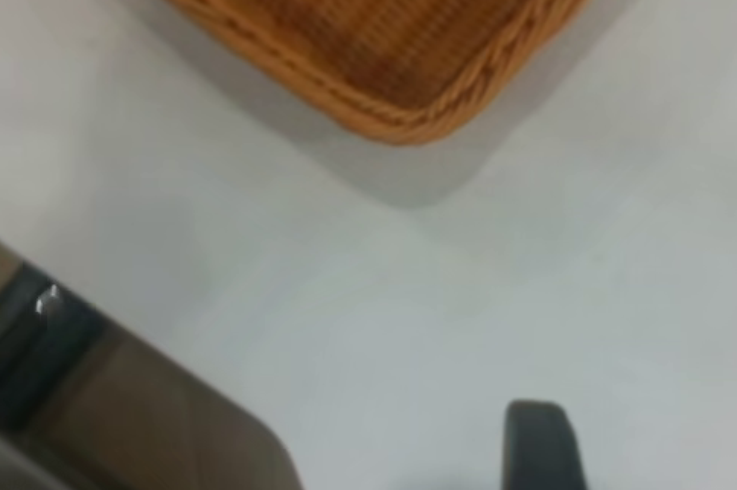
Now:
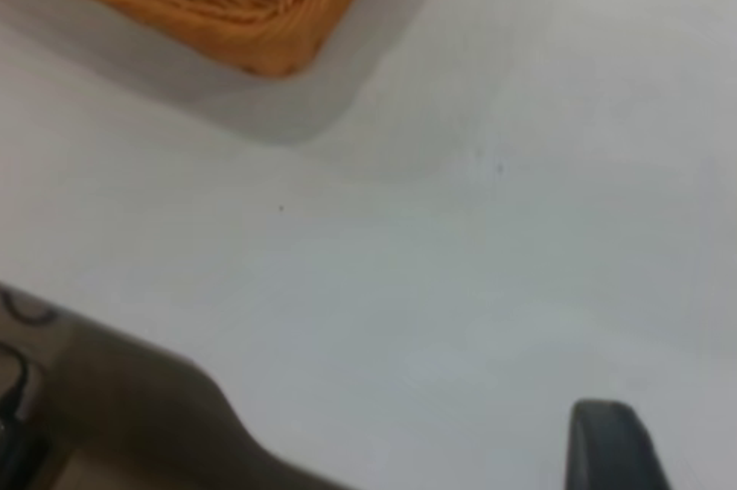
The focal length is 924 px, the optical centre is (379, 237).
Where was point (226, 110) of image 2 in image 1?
[346, 157]
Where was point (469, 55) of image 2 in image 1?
[615, 142]
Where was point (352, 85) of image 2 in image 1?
[483, 154]
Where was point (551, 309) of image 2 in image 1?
[647, 447]
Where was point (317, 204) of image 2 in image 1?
[423, 281]
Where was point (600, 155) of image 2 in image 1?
[734, 285]
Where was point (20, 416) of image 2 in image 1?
hidden
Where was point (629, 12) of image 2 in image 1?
out of view
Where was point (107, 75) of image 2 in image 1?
[230, 94]
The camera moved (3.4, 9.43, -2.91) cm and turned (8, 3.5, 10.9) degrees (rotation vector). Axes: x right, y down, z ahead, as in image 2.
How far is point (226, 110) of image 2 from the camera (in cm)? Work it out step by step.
In image 1: (346, 157)
Lens distortion: small
Without the rotation = (346, 157) rotated by (-8, -3.5, -10.9) degrees = (287, 299)
Parallax in y = 299 - 110 = 189 px
Pixels from centre = 299 - 237 = 62 px
Depth = (focal length × move down - pixels from centre × move ahead) / parallax = (924 × 9.43 - 62 × (-2.91)) / 189 = (8713.32 - (-180.42)) / 189 = 8893.74 / 189 = 47.1 cm
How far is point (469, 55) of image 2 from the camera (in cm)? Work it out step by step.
In image 1: (615, 142)
Lens distortion: small
Without the rotation = (615, 142) rotated by (-8, -3.5, -10.9) degrees = (545, 234)
Parallax in y = 234 - 55 = 179 px
Pixels from centre = 234 - 237 = -3 px
Depth = (focal length × move down - pixels from centre × move ahead) / parallax = (924 × 9.43 - (-3) × (-2.91)) / 179 = (8713.32 - 8.73) / 179 = 8704.59 / 179 = 48.6 cm
